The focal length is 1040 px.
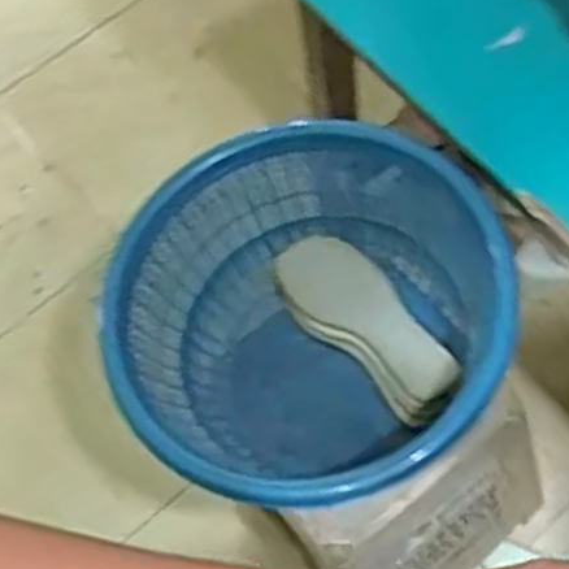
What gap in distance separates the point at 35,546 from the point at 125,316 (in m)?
0.627

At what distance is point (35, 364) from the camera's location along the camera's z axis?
1.721 metres

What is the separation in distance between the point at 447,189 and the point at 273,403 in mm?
310

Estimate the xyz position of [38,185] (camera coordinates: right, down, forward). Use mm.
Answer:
(-419, -171, 1893)

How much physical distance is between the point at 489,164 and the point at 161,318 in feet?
1.267

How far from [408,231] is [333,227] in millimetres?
88

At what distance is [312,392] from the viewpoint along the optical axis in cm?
118.5

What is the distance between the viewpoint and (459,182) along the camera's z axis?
1.053 meters

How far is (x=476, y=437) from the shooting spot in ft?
3.617

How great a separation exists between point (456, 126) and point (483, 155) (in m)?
0.043

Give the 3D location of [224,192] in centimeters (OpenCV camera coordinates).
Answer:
(-6.1, -9.6, 111.7)

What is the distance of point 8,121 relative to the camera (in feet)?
6.416

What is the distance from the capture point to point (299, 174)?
3.674 ft

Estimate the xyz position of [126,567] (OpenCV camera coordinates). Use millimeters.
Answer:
(-62, 113, 425)

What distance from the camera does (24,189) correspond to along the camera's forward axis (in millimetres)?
1894

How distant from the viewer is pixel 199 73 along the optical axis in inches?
74.47

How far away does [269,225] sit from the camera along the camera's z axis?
1.166 m
